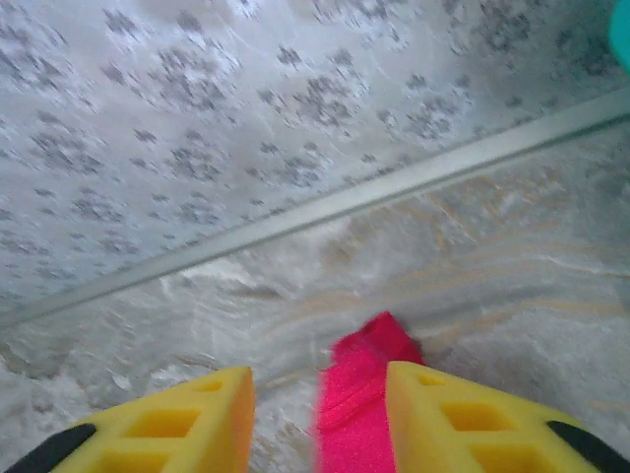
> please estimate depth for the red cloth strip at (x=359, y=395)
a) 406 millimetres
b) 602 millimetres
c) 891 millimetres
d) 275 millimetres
d) 275 millimetres
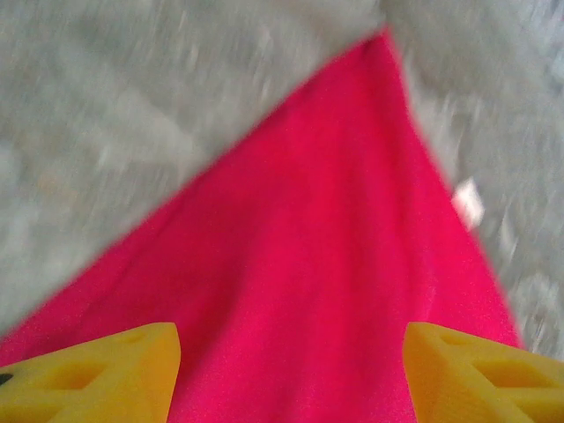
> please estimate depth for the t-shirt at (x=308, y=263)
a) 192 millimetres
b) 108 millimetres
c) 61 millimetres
a) 192 millimetres
